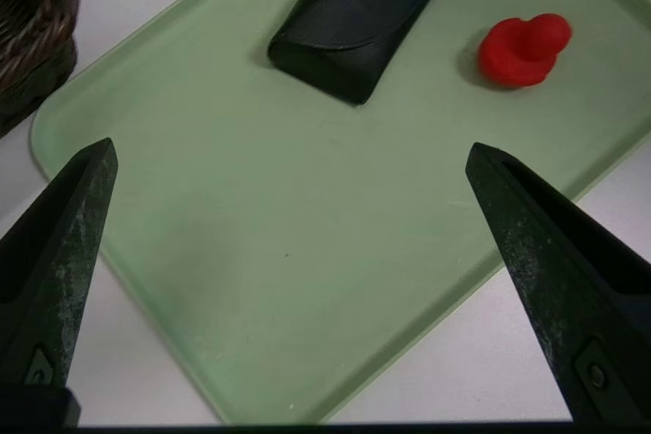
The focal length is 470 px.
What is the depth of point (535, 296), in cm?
9.4
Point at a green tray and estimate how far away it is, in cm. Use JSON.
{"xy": [298, 241], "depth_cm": 30.0}
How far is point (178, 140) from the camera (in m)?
0.319
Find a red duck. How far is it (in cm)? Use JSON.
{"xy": [523, 45], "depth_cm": 28.9}
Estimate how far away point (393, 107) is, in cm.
31.5
